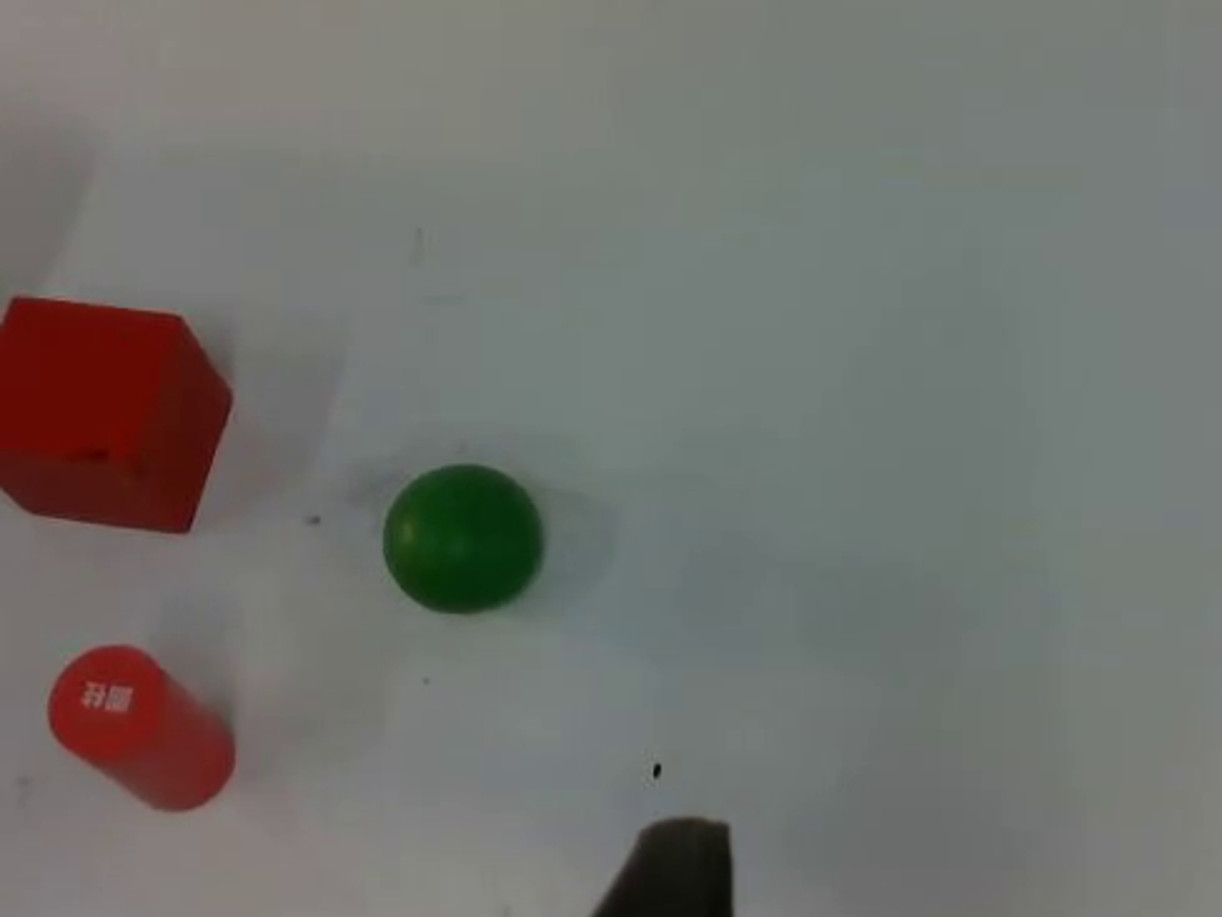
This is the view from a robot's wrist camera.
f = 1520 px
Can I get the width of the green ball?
1.7in

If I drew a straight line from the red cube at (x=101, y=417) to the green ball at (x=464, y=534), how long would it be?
4.0in

